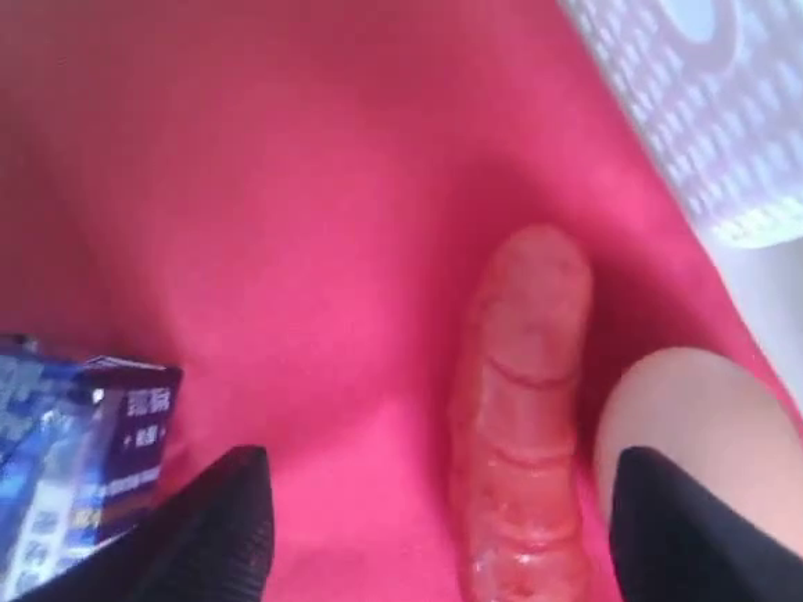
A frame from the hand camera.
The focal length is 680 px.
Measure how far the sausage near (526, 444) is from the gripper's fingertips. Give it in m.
0.027 meters.
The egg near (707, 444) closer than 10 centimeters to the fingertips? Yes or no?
Yes.
